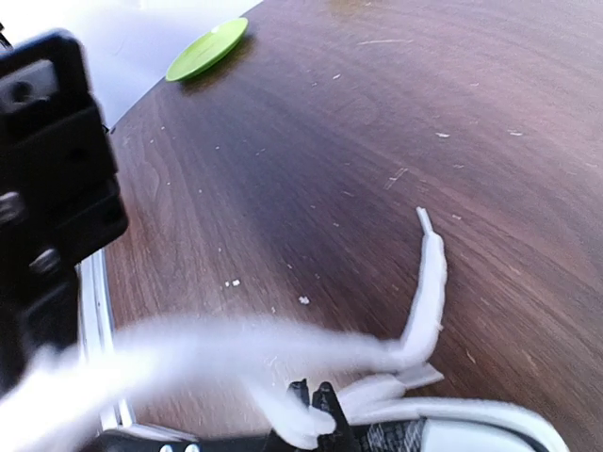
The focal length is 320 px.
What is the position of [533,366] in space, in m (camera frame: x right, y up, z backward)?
(0.099, -0.062, -0.105)

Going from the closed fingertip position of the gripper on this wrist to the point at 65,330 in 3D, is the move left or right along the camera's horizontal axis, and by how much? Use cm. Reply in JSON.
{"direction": "left", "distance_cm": 6.4}

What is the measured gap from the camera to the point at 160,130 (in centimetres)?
36.8

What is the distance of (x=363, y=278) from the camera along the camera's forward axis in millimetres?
163

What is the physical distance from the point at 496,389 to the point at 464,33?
272mm

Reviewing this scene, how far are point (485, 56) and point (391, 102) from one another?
92mm

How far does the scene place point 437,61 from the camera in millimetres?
219

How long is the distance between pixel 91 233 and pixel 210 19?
0.587 m

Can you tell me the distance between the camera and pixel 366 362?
0.140 meters

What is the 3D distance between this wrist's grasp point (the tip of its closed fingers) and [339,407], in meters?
0.021

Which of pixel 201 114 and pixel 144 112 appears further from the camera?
pixel 144 112

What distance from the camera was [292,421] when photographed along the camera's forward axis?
69 millimetres

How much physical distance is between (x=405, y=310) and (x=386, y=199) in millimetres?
66

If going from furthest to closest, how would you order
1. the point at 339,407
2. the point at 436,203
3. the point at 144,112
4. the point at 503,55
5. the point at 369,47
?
the point at 144,112 > the point at 369,47 > the point at 503,55 > the point at 436,203 > the point at 339,407

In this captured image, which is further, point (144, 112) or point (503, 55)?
point (144, 112)

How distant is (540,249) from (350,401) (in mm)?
116

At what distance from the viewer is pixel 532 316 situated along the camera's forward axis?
0.115 meters

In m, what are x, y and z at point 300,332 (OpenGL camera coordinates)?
(-0.003, -0.058, -0.163)

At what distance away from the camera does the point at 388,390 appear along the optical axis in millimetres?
126

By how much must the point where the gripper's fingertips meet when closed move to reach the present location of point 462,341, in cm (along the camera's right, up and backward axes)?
(6.9, 0.1, -3.4)

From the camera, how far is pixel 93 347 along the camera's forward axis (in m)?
0.230

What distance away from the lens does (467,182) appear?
0.162 metres

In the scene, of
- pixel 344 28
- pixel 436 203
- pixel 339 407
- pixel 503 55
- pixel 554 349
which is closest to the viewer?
pixel 339 407

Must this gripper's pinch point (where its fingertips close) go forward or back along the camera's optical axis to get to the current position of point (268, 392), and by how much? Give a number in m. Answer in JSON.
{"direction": "forward", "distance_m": 0.060}

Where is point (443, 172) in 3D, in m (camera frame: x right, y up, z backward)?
(0.079, 0.030, -0.172)

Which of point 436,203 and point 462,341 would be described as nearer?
point 462,341

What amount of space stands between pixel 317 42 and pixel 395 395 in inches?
13.06
